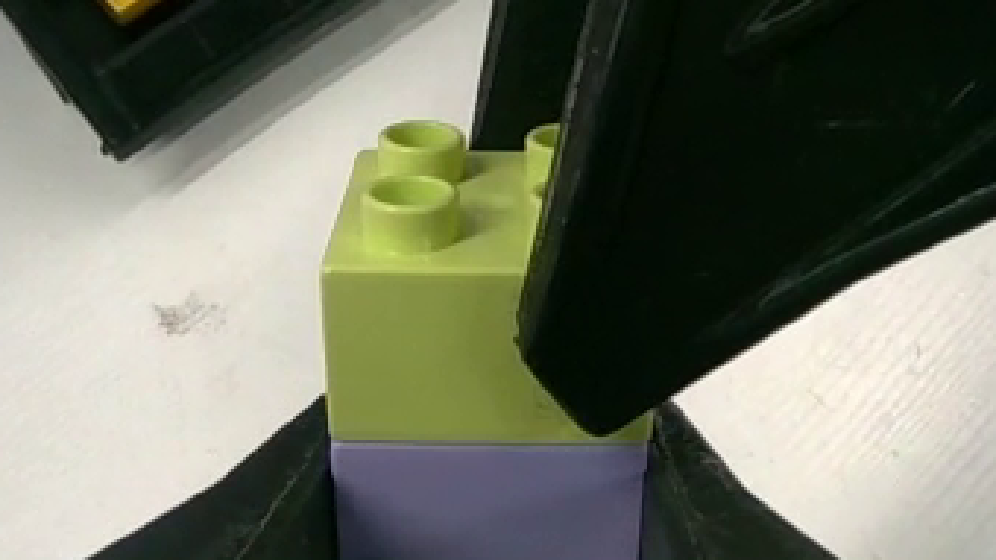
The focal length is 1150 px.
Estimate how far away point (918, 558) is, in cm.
32.3
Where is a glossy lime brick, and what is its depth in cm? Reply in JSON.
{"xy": [435, 230], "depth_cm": 11.0}
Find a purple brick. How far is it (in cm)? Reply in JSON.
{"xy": [440, 517], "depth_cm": 12.2}
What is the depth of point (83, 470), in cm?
34.7
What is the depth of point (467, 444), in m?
0.117
